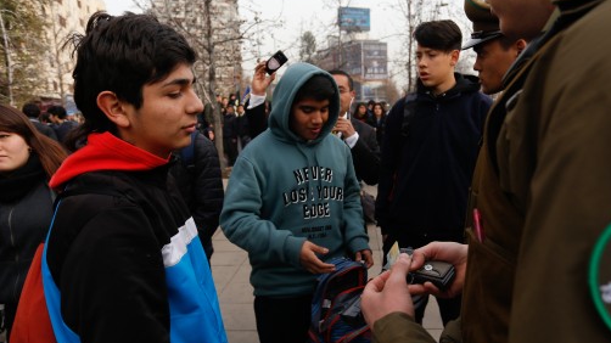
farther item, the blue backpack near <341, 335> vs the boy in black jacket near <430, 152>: boy in black jacket
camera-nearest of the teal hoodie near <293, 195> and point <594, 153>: point <594, 153>
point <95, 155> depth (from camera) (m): 1.27
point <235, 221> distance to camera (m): 1.88
